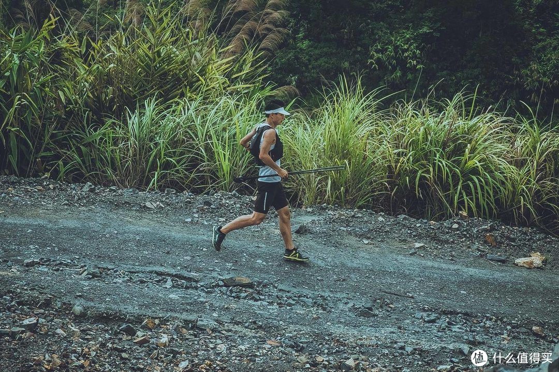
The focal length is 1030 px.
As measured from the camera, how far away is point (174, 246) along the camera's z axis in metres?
10.2

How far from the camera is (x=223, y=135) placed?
14.7m

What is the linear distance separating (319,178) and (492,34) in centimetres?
862

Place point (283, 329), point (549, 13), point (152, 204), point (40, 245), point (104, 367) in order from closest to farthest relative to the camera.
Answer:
point (104, 367), point (283, 329), point (40, 245), point (152, 204), point (549, 13)

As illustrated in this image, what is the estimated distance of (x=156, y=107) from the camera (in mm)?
15406

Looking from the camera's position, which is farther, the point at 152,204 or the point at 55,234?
the point at 152,204

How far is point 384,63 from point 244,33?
315 cm

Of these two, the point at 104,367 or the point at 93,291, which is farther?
the point at 93,291

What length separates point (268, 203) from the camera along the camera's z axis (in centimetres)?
962

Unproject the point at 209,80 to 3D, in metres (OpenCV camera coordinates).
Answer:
(-1.14, -1.72, 16.81)

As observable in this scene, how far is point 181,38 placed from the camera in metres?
17.5

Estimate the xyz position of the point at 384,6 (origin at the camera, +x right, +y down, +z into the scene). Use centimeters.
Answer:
(231, -394, 2256)

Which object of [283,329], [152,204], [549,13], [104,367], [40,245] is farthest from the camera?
[549,13]

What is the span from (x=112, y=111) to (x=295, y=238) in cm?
533

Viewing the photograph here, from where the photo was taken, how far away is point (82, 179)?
14.7m

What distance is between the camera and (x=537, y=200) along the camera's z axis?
13.8 m

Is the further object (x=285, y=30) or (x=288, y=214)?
(x=285, y=30)

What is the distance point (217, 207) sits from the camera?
12.8 meters

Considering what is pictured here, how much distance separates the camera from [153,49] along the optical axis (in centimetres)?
1602

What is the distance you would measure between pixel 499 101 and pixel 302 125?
4.74 meters

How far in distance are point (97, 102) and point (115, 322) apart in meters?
9.27

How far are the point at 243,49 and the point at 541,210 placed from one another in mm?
9205

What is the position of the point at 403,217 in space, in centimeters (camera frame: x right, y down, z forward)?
(157, 39, 1308)
